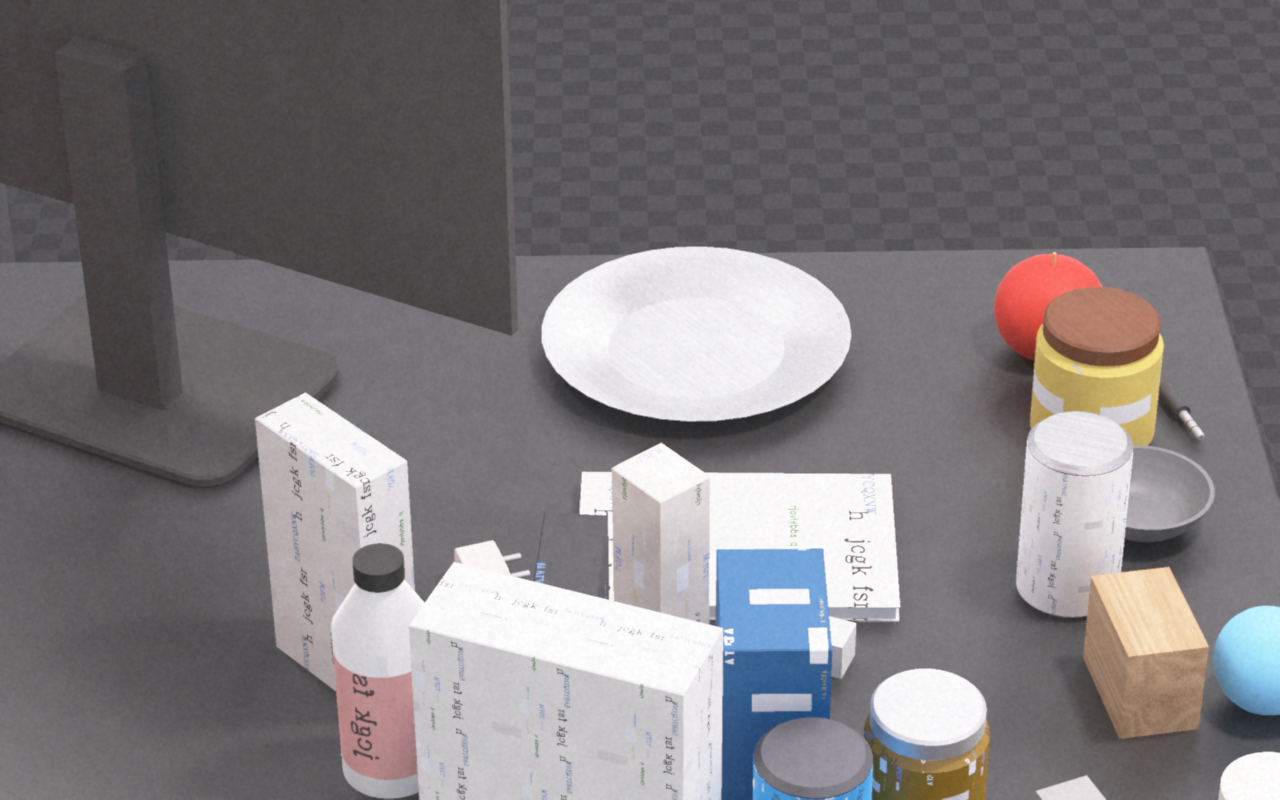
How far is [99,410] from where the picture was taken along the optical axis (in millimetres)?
2228

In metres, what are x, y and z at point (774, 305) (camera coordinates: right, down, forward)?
(0.098, -0.069, 2.333)

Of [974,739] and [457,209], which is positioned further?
[457,209]

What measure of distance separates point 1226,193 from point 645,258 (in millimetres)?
1993

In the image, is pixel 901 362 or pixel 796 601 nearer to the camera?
pixel 796 601

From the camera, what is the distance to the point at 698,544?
189.7 cm

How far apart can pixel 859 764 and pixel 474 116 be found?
1.613 feet

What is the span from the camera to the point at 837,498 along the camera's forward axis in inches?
84.12

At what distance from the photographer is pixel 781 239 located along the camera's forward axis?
411.7 cm

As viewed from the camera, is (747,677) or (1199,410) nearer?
(747,677)

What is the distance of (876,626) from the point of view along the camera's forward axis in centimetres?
204.6

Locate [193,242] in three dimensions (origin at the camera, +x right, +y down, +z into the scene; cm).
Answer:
(-57.5, -20.3, 412.1)

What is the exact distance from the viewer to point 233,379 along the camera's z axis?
225.8 centimetres

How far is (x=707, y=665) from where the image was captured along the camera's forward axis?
1.705 metres

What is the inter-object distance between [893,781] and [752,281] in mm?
620

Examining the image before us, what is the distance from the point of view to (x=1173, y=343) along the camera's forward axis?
7.559 feet

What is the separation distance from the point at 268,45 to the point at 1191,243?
2.274 m
